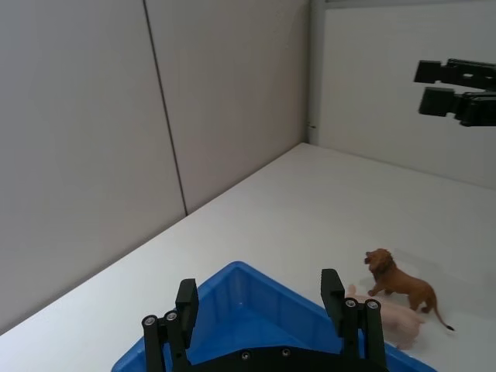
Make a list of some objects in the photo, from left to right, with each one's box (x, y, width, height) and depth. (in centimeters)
1. blue plastic tray: [112, 262, 323, 110]; 38.0 cm
2. pink pig figurine: [346, 284, 79, 66]; 31.6 cm
3. brown lion figurine: [364, 248, 90, 83]; 36.3 cm

